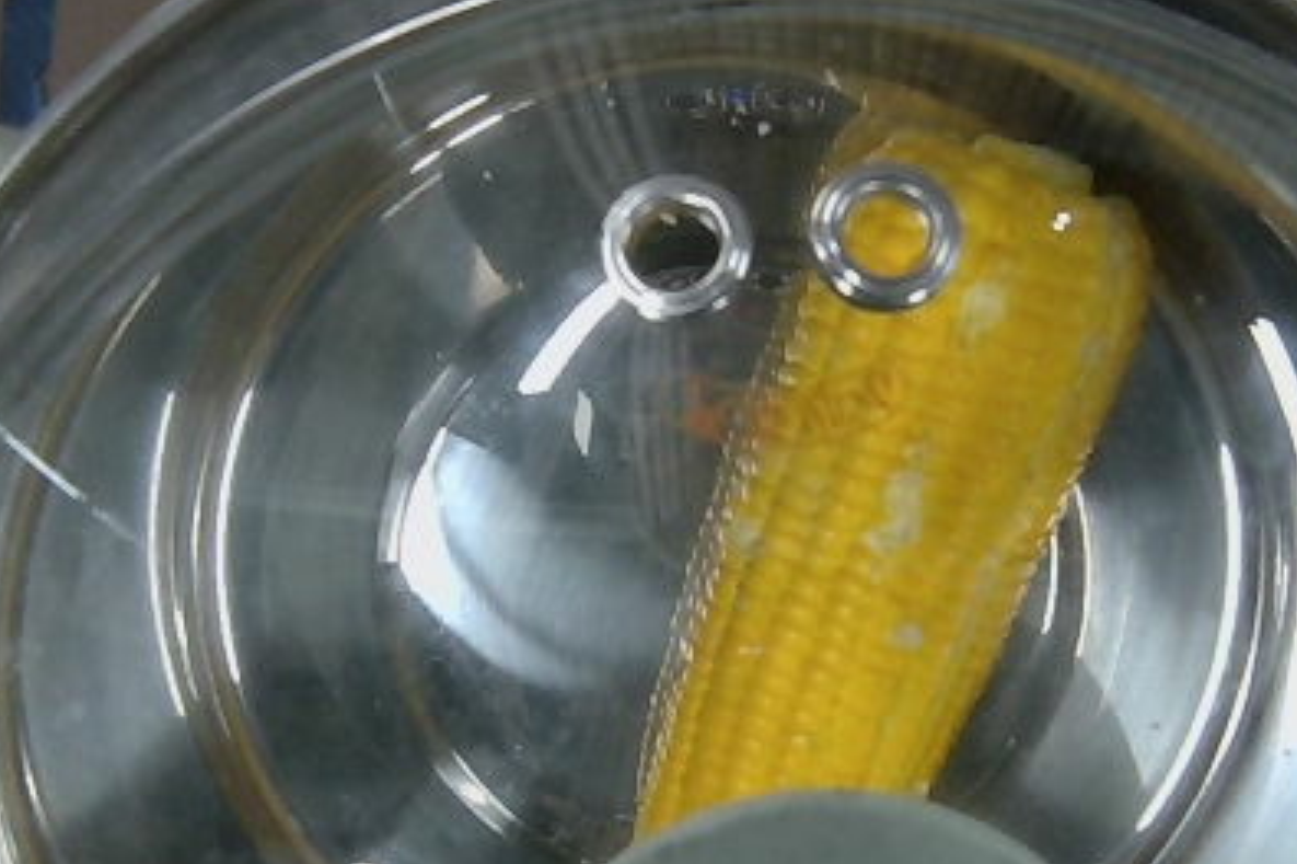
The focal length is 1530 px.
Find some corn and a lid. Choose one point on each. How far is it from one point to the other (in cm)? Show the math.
Corn: pixel (904, 451), depth ≈ 22.2 cm
Lid: pixel (277, 573), depth ≈ 25.3 cm
Offset in the image plane ≈ 10.2 cm
Depth offset = 25.3 − 22.2 = 3.1 cm
Straight-line distance = √(offset in the image plane² + depth offset²) = √(10.2² + 3.1²) = 10.7 cm
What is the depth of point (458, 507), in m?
0.263
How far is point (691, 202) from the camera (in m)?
0.233
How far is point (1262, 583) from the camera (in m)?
0.261
